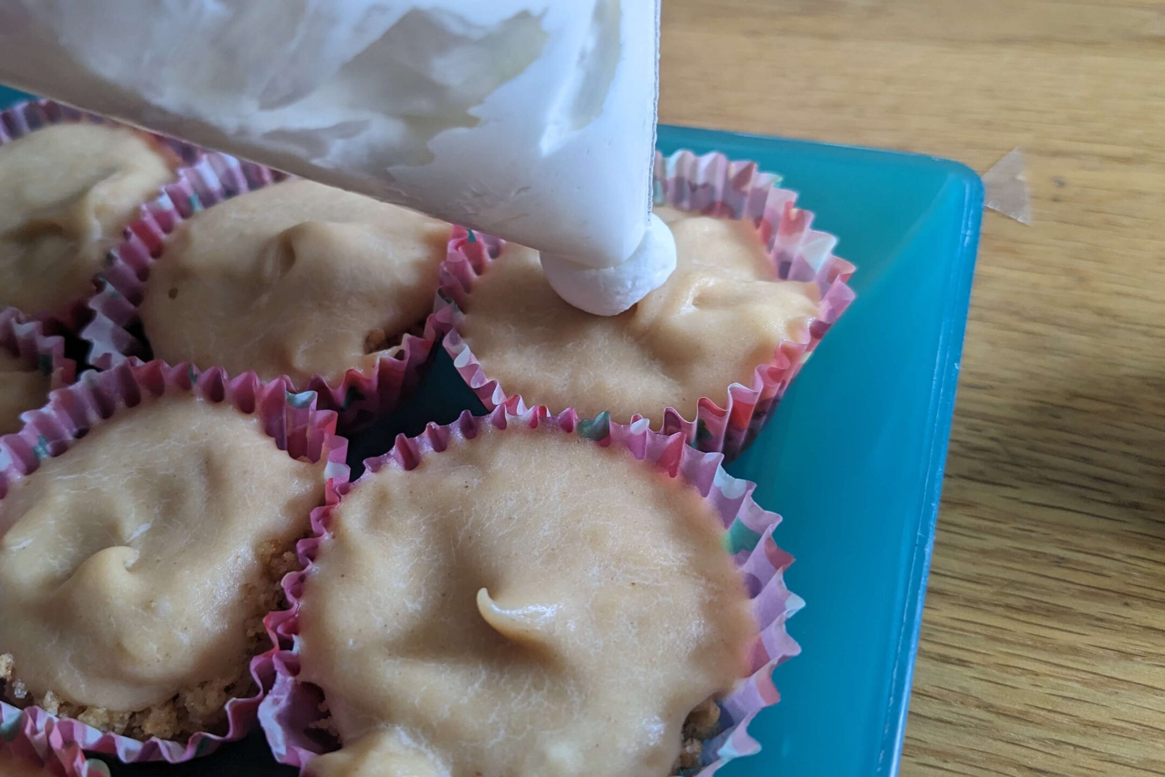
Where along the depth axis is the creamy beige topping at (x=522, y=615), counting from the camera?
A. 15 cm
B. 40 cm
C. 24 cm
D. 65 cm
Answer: A.
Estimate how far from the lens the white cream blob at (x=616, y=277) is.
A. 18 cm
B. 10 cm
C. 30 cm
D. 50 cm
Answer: A.
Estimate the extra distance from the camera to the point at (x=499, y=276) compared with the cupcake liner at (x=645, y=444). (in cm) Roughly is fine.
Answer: 3 cm
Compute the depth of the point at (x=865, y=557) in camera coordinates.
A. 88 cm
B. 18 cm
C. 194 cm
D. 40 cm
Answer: B.
